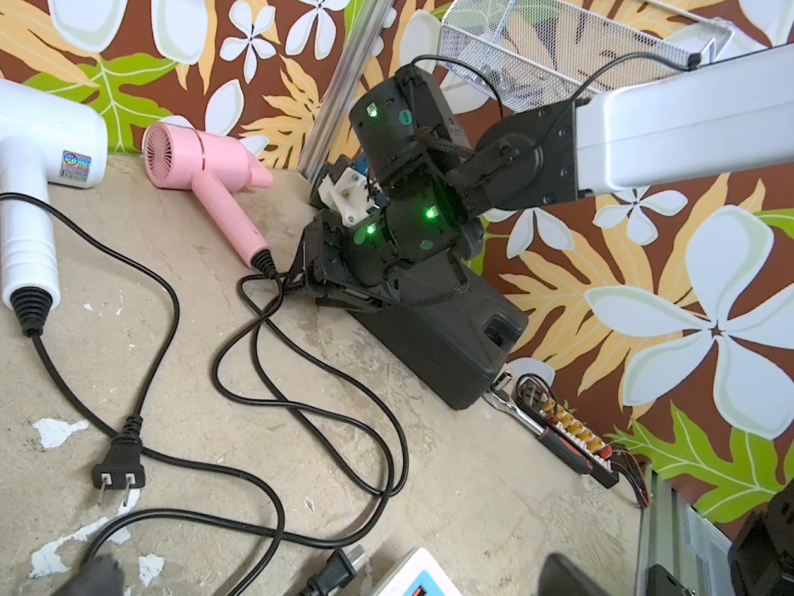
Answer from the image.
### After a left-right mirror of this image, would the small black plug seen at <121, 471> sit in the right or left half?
right

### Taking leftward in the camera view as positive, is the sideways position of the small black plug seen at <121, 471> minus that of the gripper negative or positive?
positive

